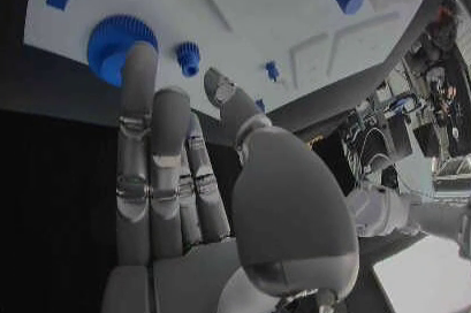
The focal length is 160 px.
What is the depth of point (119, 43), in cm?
8.4
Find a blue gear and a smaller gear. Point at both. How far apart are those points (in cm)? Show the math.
Blue gear: at (120, 46), depth ~ 8.6 cm
Smaller gear: at (189, 54), depth ~ 12.3 cm
Gap in the image plane ~ 4.4 cm
Depth gap = 12.3 - 8.6 = 3.7 cm
Distance = sqrt(gap in the image plane**2 + depth gap**2) = sqrt(4.4**2 + 3.7**2) = 5.7 cm
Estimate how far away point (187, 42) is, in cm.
12.4
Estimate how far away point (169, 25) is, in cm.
10.3
